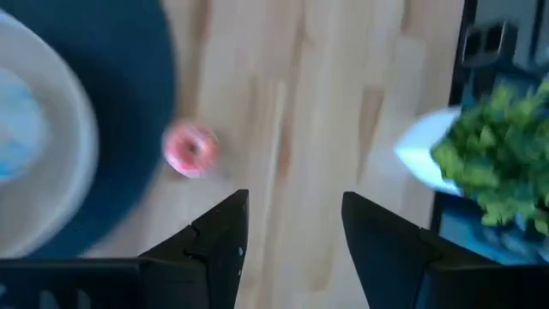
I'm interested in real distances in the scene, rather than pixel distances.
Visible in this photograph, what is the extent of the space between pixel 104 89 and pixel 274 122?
0.16 m

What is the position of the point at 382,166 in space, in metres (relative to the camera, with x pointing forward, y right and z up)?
(0.347, 0.132, -0.011)

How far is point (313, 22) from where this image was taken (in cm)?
30.0

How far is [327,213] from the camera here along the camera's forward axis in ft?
1.07

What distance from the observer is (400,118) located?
0.35m

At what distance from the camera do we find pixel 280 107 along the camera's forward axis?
297 mm

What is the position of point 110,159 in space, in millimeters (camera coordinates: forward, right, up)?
(247, -148, -1)

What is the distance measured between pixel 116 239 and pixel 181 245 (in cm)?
23.7

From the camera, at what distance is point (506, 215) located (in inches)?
9.35

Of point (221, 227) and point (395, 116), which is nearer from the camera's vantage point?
point (221, 227)

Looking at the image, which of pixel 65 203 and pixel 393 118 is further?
pixel 393 118

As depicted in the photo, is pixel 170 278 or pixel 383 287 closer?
pixel 170 278

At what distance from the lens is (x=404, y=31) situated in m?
0.34

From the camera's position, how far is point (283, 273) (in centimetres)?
31.6

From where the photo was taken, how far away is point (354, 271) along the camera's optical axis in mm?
347

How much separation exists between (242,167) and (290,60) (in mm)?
125

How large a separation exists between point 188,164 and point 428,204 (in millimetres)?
318

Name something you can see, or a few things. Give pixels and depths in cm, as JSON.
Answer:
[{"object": "table", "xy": [292, 227], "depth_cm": 31.4}]
